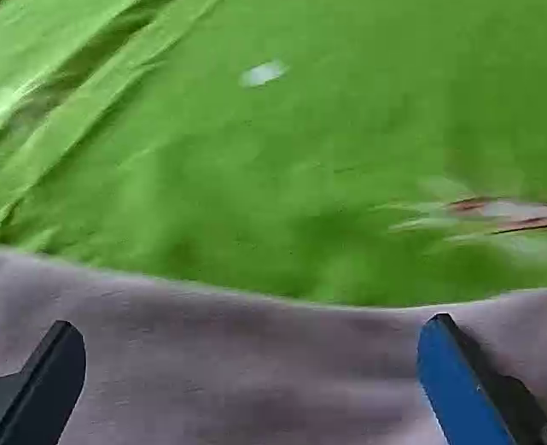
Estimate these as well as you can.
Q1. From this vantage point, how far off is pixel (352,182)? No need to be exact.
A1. Estimated at 17 cm.

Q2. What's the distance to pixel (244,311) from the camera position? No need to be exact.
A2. Estimated at 14 cm.

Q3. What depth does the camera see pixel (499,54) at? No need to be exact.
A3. 19 cm.

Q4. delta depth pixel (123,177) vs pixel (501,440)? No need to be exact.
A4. Roughly 11 cm farther from the camera.

